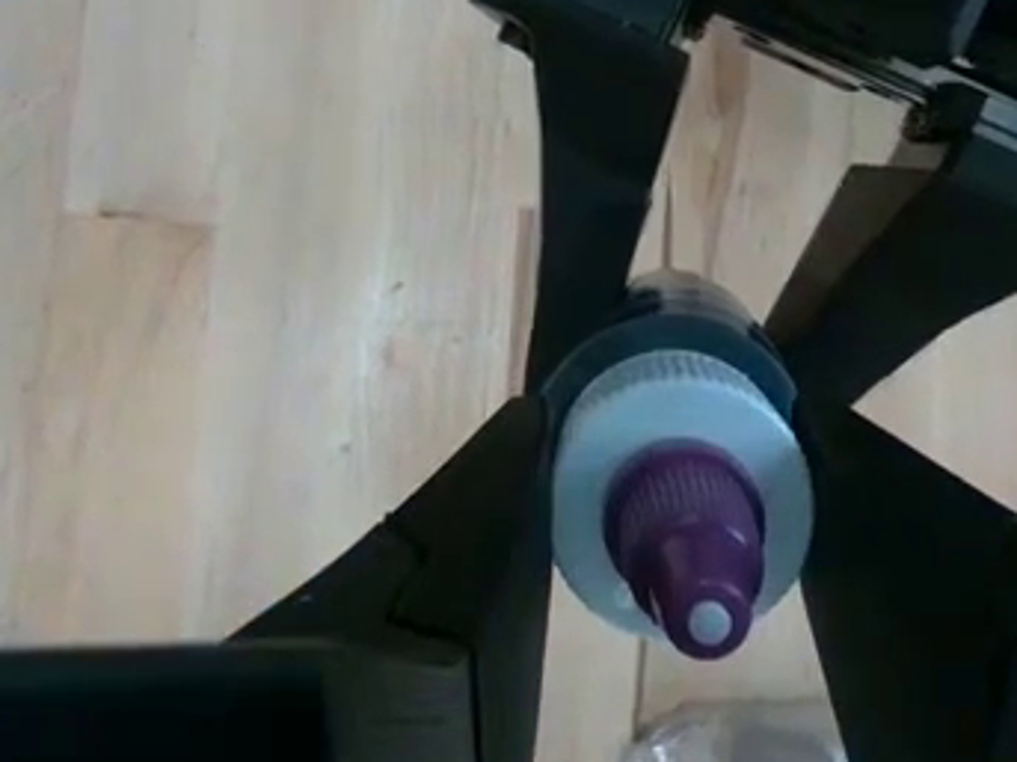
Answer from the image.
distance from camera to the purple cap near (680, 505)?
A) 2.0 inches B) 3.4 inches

B

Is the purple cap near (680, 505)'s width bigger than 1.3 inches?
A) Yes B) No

B

